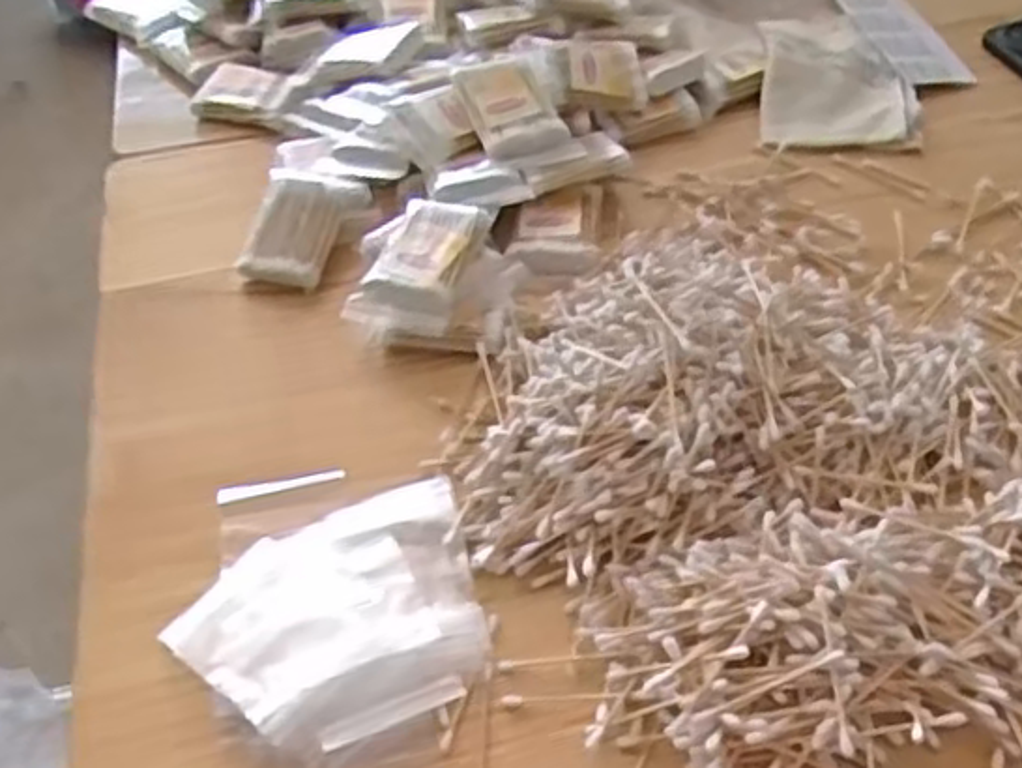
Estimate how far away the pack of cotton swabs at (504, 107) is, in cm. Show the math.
Opposite edges: (489, 59), (532, 154)
Physical size ≈ 6.8 cm
Size in pixels = √((532 − 489)² + (154 − 59)²) = 104 px
Focal length ≈ 1140 px
Distance from the camera = focal length × physical size / size in pixels = 1140 × 6.8 / 104 = 74.5 cm
